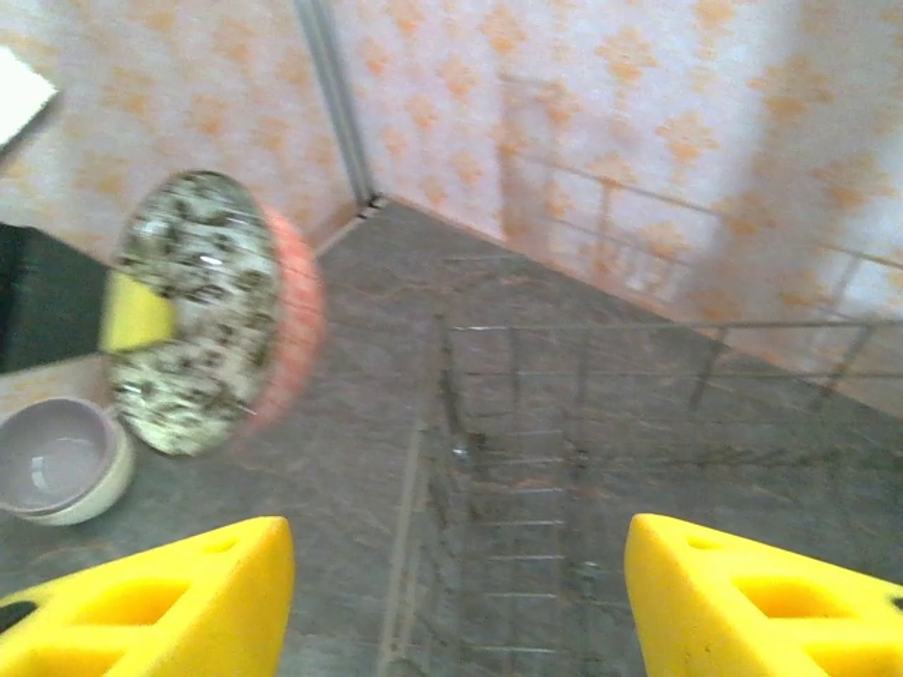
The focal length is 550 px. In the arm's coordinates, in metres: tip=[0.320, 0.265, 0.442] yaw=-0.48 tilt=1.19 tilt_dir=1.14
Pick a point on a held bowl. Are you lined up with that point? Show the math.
Held bowl: pixel (198, 318)
Spot straight below the gripper: below the picture
Gap right in the picture ≈ -0.139 m
Gap up in the picture ≈ 0.151 m
Picture right, in the arm's axes = (cos(yaw), sin(yaw)) = (cos(-0.48), sin(-0.48)) = (0.887, -0.462)
Picture up, in the arm's axes = (-sin(yaw), cos(yaw)) = (0.462, 0.887)
Move = gap right · picture right + gap up · picture up = -0.139 · (0.887, -0.462) + 0.151 · (0.462, 0.887) = (-0.054, 0.198) m
New position = tip + move = (0.320, 0.265) + (-0.054, 0.198) = (0.266, 0.463) m
Length of the move = √((-0.054)² + 0.198²) = 0.205 m
Lined up (within 0.02 m)? 0.205 ≥ 0.02, so no
